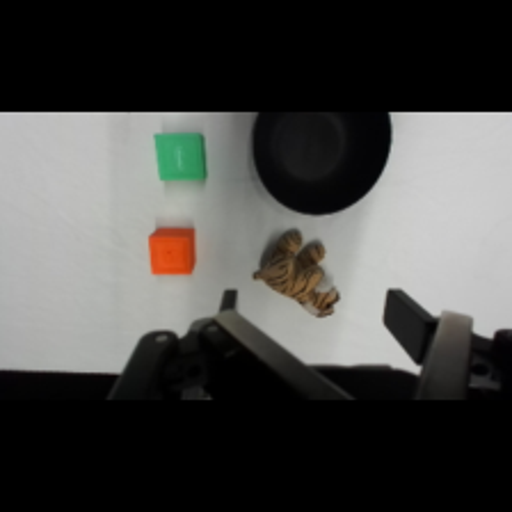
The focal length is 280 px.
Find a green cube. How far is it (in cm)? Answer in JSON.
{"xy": [181, 156], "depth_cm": 34.4}
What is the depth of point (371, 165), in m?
0.373
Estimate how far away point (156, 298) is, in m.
0.456
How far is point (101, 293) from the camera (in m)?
0.446
